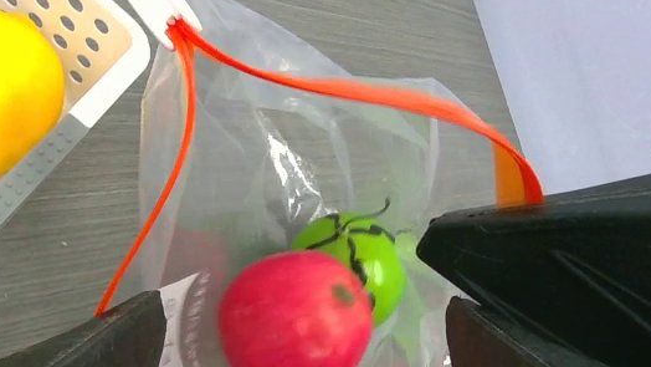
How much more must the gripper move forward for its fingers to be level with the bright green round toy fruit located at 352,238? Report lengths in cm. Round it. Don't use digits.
twelve centimetres
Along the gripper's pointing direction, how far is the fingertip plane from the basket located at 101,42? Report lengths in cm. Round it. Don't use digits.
sixteen centimetres
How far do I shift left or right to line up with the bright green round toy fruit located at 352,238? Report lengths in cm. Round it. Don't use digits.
three centimetres right
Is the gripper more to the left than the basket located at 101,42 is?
no
